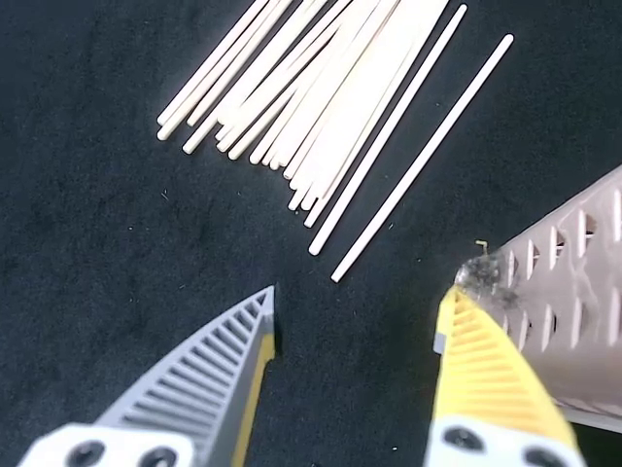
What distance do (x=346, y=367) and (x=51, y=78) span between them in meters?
0.241

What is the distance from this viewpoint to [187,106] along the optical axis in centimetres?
26.2

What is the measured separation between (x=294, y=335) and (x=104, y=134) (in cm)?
15.9

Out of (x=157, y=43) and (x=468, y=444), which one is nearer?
(x=468, y=444)

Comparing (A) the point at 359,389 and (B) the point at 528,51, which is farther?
(B) the point at 528,51

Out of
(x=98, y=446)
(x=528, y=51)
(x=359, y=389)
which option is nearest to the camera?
(x=98, y=446)

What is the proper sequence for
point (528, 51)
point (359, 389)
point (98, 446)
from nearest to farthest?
point (98, 446), point (359, 389), point (528, 51)

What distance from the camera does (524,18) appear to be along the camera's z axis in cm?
28.6

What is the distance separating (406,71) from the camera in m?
0.270

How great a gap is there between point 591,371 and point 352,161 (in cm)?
16.6

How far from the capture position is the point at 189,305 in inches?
9.12

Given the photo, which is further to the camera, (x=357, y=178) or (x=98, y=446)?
(x=357, y=178)

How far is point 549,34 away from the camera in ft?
0.929

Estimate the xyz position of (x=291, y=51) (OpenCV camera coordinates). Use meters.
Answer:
(-0.006, -0.109, 0.274)

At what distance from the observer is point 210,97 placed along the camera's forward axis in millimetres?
265

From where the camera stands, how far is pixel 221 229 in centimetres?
24.3

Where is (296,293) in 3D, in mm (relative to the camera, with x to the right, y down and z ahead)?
(-2, 35, 234)

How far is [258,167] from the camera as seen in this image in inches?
9.97

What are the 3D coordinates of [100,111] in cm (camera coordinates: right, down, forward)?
(-11.8, -6.9, 26.3)

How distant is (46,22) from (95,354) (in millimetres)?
209

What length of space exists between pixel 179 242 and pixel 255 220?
0.043m

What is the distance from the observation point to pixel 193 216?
9.64 inches
